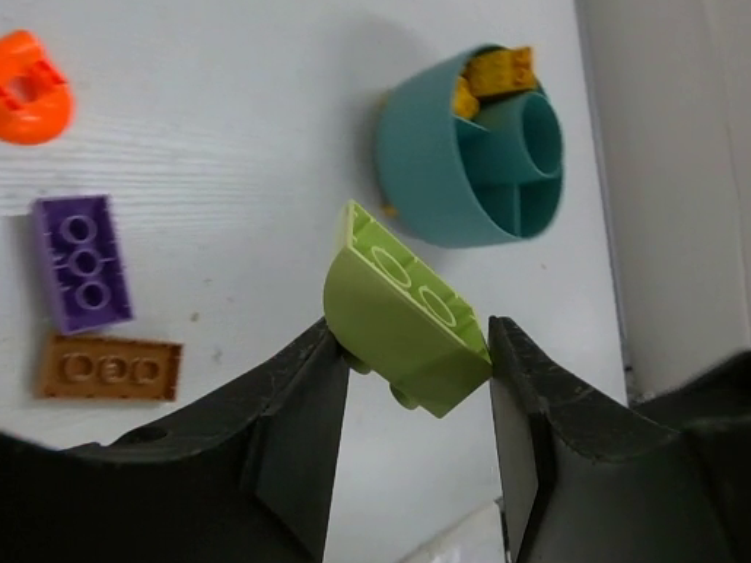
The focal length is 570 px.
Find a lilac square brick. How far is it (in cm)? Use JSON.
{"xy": [76, 241], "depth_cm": 26.7}
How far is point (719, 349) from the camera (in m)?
0.756
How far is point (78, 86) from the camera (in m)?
0.292
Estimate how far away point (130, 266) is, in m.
0.303
